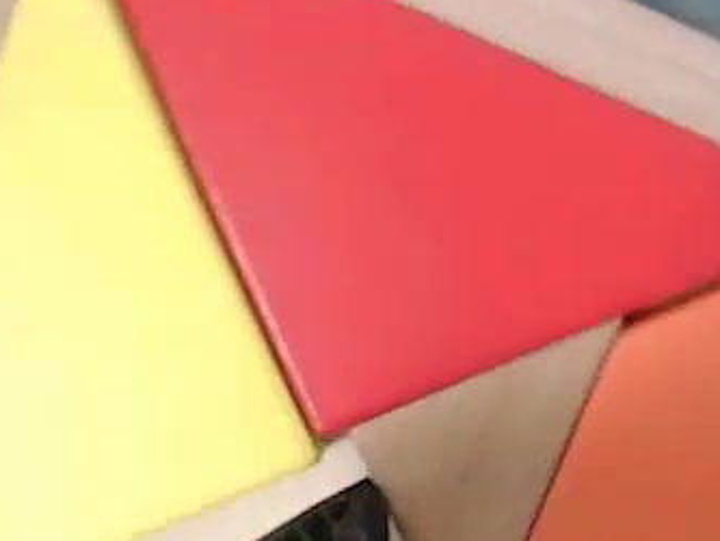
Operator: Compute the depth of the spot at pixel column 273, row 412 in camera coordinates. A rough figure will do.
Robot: 12 centimetres.
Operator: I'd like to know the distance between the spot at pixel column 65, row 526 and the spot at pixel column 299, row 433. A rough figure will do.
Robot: 3 centimetres.
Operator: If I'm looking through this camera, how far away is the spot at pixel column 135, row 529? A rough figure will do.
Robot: 12 centimetres.
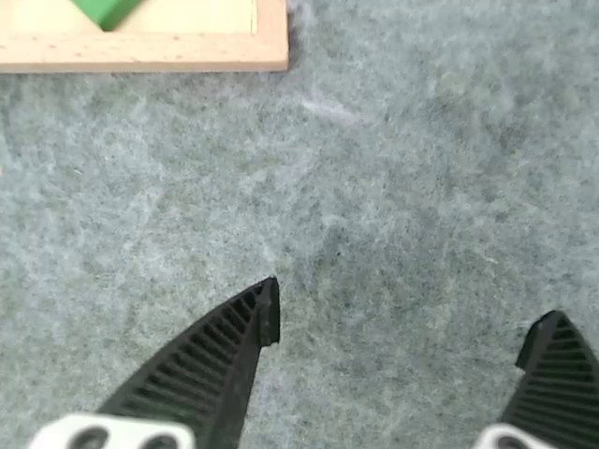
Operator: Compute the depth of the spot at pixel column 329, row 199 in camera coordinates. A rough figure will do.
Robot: 15 centimetres.
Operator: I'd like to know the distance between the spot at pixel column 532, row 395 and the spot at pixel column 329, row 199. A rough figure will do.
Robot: 9 centimetres.
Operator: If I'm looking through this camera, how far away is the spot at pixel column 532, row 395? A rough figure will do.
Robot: 9 centimetres.
